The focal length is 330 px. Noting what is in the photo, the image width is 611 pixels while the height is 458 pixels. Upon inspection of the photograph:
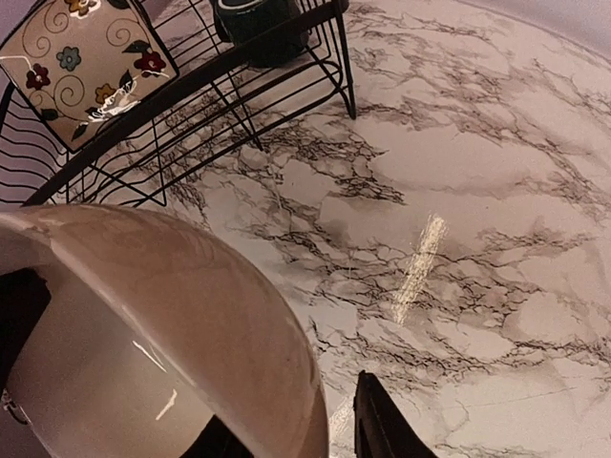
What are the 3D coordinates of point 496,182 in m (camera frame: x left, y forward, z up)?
(-0.188, 0.269, 0.041)

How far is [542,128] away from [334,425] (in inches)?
13.98

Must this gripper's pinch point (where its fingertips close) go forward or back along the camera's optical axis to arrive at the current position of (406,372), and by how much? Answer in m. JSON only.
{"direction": "forward", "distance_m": 0.152}

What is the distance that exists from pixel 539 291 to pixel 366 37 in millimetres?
344

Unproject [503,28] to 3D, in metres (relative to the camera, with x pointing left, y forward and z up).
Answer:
(-0.268, 0.316, 0.258)

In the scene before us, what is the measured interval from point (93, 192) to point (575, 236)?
576 millimetres

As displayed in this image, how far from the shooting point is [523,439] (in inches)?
7.71

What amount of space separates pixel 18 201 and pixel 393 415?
65.2cm

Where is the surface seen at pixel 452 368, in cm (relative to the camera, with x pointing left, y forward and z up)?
(-12.8, 23.5, -11.8)

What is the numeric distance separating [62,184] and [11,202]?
39.3cm

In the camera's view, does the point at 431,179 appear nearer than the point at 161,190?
Yes

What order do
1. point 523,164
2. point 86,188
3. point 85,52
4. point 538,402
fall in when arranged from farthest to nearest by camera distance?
point 86,188 > point 85,52 > point 523,164 > point 538,402

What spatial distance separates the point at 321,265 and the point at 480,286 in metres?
0.143

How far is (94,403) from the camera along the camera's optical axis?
0.104 meters

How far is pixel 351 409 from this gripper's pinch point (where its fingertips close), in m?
0.190

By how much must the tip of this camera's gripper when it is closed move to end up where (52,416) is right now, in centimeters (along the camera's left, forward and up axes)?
(10.2, 0.0, -2.7)

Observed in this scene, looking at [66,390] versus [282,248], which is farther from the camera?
[282,248]

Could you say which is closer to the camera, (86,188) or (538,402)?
(538,402)

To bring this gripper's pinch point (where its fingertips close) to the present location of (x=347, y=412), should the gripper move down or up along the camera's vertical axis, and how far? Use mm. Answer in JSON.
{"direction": "down", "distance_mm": 106}

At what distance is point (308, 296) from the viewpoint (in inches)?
11.29

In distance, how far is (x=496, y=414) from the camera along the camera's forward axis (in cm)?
21.1

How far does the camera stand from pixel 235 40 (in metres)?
0.321

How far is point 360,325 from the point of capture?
0.267m

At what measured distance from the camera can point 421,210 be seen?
0.926ft

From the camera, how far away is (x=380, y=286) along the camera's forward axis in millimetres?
273

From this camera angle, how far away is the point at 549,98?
0.275 metres

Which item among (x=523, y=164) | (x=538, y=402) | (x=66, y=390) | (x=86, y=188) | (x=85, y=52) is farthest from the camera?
(x=86, y=188)
